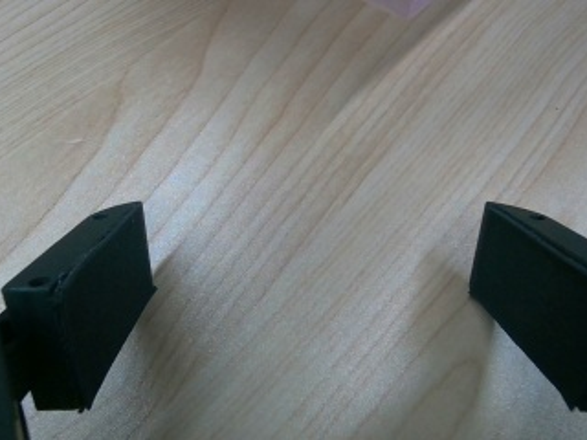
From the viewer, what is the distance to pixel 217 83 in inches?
5.11

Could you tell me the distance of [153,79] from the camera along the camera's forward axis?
13.0cm

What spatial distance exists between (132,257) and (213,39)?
91 millimetres

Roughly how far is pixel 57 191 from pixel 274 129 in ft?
0.216

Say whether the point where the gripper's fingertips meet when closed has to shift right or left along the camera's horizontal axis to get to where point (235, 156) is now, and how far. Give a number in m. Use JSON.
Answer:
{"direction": "left", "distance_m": 0.023}

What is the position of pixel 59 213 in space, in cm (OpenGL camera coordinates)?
(-6.5, 0.2, -10.8)

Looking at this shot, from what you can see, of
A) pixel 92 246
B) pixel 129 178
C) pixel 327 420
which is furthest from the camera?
pixel 129 178

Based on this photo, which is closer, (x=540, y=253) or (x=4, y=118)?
(x=540, y=253)

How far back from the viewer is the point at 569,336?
0.224 ft

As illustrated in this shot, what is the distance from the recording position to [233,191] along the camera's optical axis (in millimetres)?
113

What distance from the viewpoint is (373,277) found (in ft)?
0.340

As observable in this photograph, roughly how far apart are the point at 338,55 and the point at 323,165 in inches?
1.77

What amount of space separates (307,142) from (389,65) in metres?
0.043

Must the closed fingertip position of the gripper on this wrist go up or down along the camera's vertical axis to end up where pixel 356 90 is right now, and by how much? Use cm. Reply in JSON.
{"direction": "up", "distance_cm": 5.0}

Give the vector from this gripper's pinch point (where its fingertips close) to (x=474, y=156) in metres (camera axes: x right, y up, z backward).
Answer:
(0.049, 0.026, -0.007)

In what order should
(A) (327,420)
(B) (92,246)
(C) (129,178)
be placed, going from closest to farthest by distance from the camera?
1. (B) (92,246)
2. (A) (327,420)
3. (C) (129,178)

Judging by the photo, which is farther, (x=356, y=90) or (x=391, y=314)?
(x=356, y=90)

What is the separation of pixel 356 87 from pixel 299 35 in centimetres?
3.0

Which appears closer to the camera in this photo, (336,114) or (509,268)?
(509,268)

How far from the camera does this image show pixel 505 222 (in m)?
0.081

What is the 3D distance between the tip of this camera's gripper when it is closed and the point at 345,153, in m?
0.030

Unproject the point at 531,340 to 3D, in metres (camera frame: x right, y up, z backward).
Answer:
(0.045, -0.023, -0.077)

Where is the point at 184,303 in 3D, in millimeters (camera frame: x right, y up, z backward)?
(-28, -21, -99)

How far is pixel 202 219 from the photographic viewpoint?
10.9 centimetres

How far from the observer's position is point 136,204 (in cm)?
8.7

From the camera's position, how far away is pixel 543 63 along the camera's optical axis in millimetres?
138
